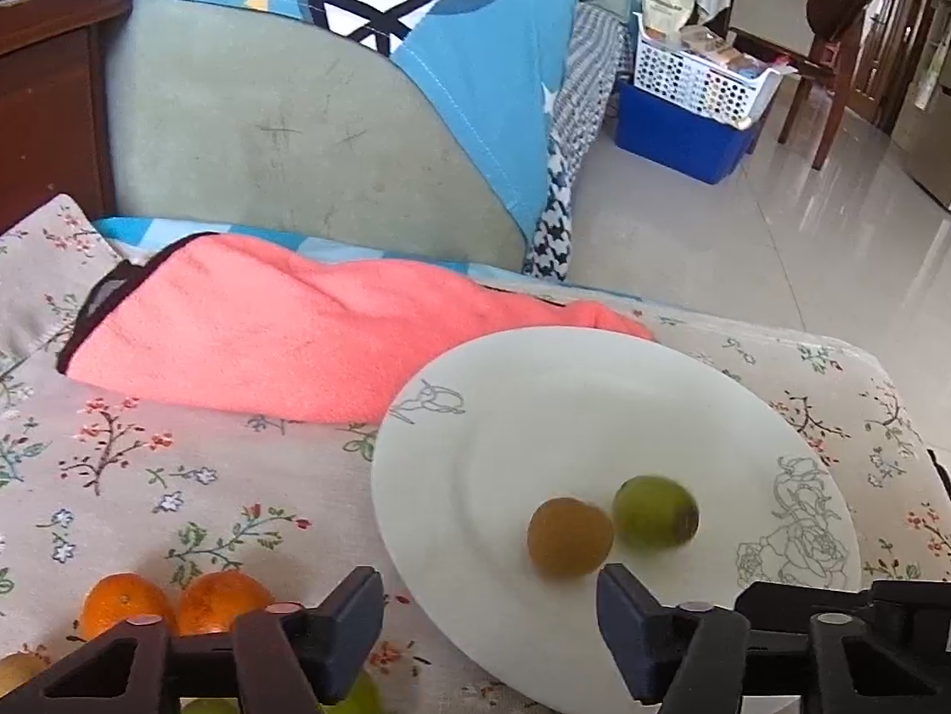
Operator: To group a napkin with the green fruit near (655,512), which side of the photo, left or right, should it be placed on? Format: JSON
Robot: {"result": "right"}
Operator: Suppose another picture is butted against this photo's left edge. Is the green fruit near (655,512) nearer that shared border than the opposite edge? Format: JSON
Robot: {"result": "no"}
